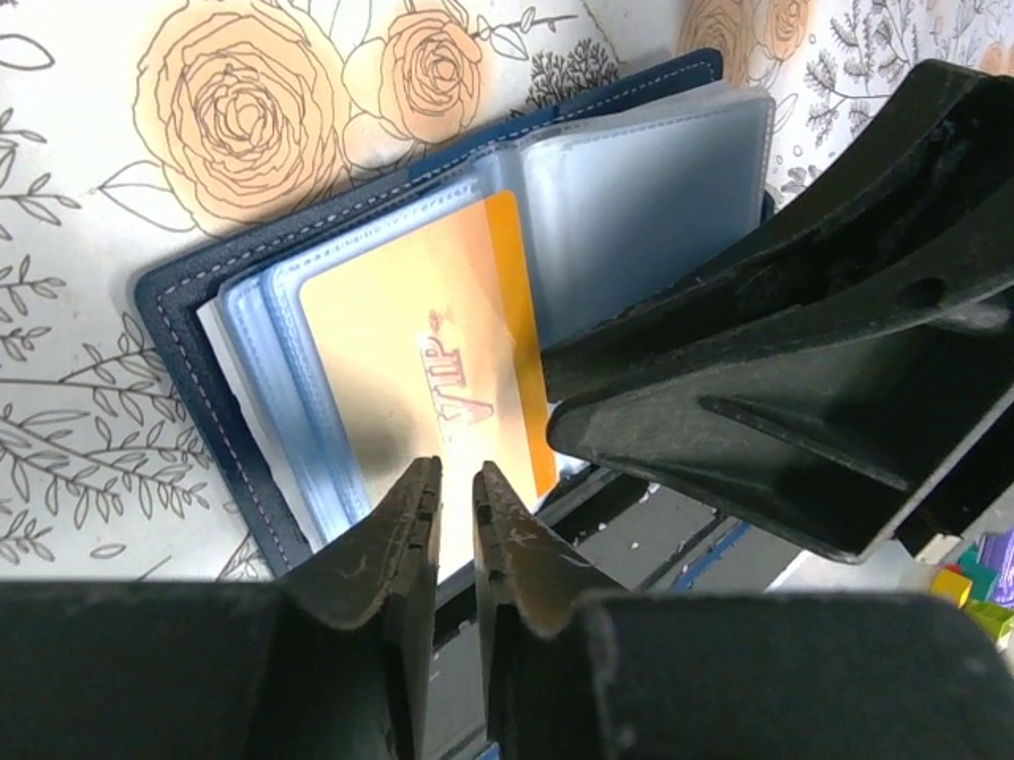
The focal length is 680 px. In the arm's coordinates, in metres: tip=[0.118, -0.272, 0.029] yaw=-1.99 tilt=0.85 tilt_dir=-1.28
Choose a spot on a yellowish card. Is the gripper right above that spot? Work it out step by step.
Yellowish card: at (420, 312)
Going straight down, the gripper lands at: (397, 441)
Gap right in the image ≈ -0.001 m
Gap up in the image ≈ 0.034 m
Image right, in the arm's axes = (cos(yaw), sin(yaw)) = (cos(-1.99), sin(-1.99)) = (-0.407, -0.913)
Image up, in the arm's axes = (-sin(yaw), cos(yaw)) = (0.913, -0.407)
Move = gap right × image right + gap up × image up = -0.001 × (-0.407, -0.913) + 0.034 × (0.913, -0.407) = (0.031, -0.013) m
Target = tip + move = (0.118, -0.272) + (0.031, -0.013) = (0.149, -0.285) m
Distance to move = √(0.031² + (-0.013)²) = 0.034 m
Lined up (within 0.02 m)? 0.034 ≥ 0.02, so no
